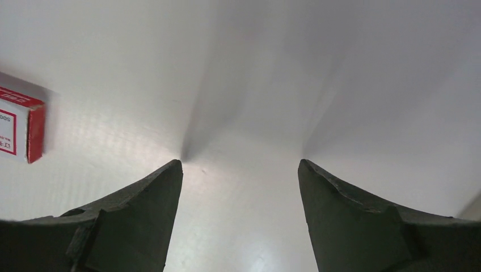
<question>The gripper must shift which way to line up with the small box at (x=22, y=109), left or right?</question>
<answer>Left!</answer>
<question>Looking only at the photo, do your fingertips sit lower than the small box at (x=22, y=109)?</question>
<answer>Yep</answer>
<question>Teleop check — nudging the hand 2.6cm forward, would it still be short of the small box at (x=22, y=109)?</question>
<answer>nope</answer>
